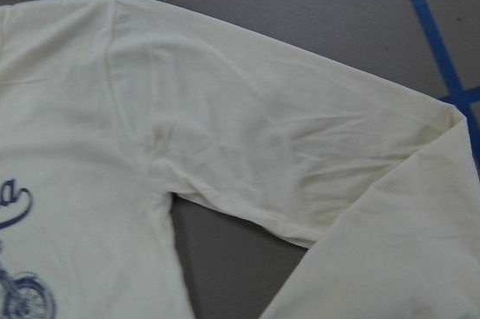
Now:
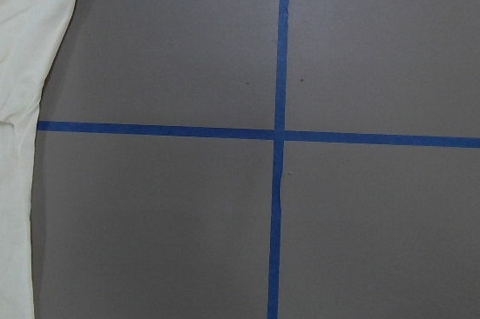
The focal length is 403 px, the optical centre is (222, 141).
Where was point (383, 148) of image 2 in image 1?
out of view
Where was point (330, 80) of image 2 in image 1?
out of view
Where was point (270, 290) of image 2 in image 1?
out of view
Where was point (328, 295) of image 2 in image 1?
out of view
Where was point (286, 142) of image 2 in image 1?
[474, 105]
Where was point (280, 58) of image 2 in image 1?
[418, 4]
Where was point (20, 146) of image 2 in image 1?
[138, 223]
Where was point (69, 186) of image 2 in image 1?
[213, 253]
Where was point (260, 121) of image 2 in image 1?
[426, 89]
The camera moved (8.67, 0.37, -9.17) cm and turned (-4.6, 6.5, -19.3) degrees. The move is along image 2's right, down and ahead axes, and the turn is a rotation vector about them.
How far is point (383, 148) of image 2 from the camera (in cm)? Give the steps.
Match in image 1: out of view, so can't triangulate
Depth ≈ 39.6 cm
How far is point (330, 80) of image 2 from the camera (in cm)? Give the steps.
Match in image 1: out of view, so can't triangulate
Depth ≈ 40.4 cm
